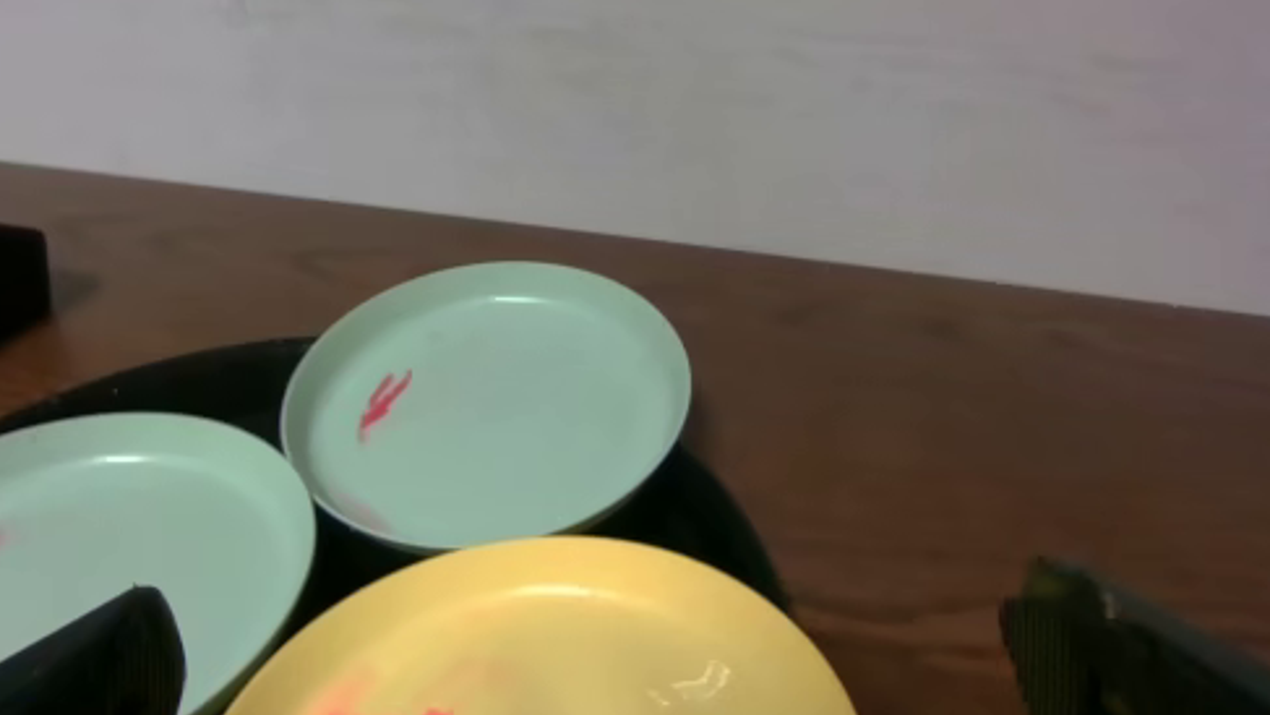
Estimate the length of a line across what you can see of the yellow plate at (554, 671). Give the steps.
Actual span ≈ 17.4 cm
Edges: (259, 671), (830, 671)
Span in the image = 830 - 259 = 571 px
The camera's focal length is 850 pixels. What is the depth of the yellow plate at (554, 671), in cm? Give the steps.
Depth = focal length × actual span / span in the image = 850 × 17.4 / 571 = 25.9 cm
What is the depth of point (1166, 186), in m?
0.519
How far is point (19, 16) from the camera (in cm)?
65.5
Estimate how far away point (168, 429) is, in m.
0.367
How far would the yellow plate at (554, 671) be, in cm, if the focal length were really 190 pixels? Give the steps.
Depth = focal length × actual span / span in the image = 190 × 17.4 / 571 = 5.8 cm
